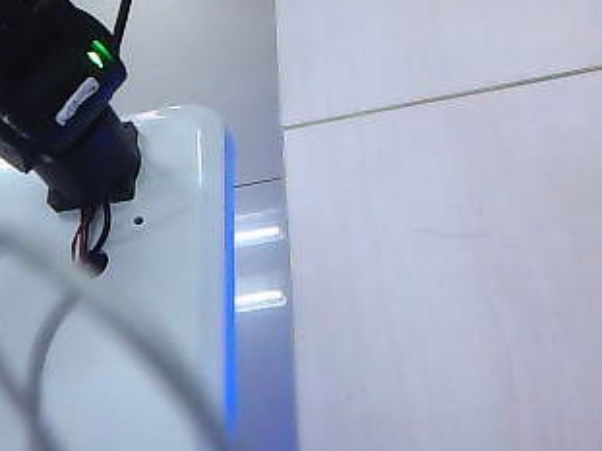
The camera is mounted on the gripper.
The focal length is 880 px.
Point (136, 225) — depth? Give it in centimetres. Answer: 53.5 cm.
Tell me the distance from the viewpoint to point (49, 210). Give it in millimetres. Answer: 554 mm.
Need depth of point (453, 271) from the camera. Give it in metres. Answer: 0.468 m.
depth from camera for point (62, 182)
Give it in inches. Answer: 20.2 in.
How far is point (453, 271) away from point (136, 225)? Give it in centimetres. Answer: 19.3 cm.
